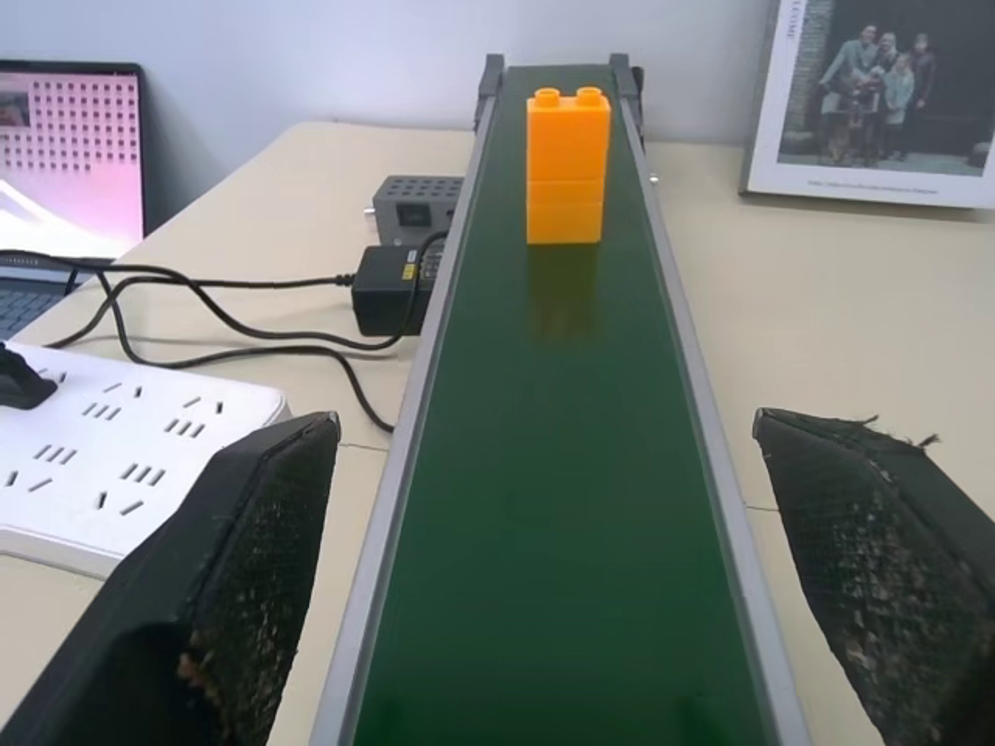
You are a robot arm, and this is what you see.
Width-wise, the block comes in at 32 mm.
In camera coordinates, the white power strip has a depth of 244 mm.
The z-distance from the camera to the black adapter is 327 mm.
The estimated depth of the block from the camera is 249 mm.
